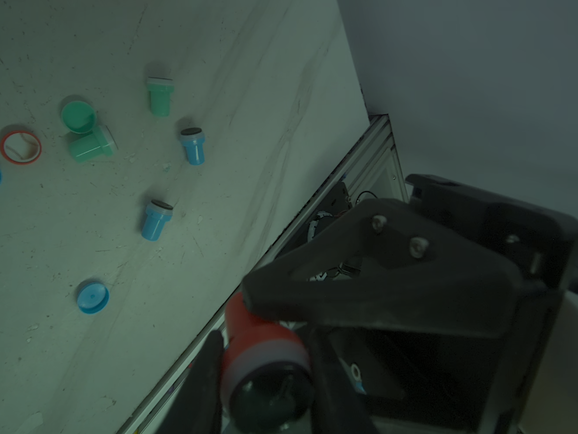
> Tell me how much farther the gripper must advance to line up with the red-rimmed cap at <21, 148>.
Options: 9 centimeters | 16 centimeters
16 centimeters
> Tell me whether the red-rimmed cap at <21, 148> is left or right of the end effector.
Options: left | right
left
